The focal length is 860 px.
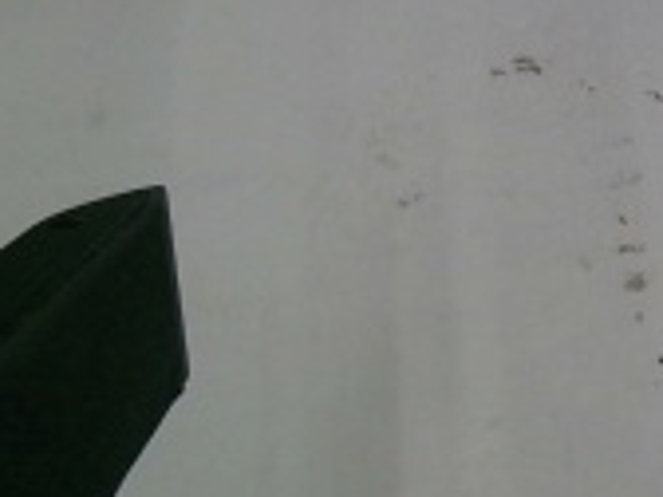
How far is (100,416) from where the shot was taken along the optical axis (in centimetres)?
8.4

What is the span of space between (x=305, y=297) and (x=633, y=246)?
3.61 inches

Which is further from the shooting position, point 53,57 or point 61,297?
point 53,57

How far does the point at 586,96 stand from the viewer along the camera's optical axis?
0.25m

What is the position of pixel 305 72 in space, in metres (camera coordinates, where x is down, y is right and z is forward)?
(-0.051, -0.007, 0.250)

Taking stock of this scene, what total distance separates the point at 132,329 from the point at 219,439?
0.432ft

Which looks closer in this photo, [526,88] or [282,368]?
[282,368]

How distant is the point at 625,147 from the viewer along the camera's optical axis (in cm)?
24.3

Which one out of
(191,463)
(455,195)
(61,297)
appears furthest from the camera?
(455,195)

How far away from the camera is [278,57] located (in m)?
0.25

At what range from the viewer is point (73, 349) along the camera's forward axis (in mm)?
79

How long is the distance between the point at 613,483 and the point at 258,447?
0.287ft

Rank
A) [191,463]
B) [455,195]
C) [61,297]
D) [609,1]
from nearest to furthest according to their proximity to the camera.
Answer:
[61,297] < [191,463] < [455,195] < [609,1]

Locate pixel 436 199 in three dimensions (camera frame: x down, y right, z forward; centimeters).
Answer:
(-1.4, 2.9, 23.7)

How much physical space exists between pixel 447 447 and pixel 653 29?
147 millimetres

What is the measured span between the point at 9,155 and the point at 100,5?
0.05 metres

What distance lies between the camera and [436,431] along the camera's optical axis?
215 mm

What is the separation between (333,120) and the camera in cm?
24.5

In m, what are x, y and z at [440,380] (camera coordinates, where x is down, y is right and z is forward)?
(0.033, 0.028, 0.220)

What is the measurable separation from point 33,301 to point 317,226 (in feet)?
0.52

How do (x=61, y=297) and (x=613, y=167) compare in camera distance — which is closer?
(x=61, y=297)

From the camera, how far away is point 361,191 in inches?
9.35

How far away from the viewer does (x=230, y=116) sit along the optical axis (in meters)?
0.24
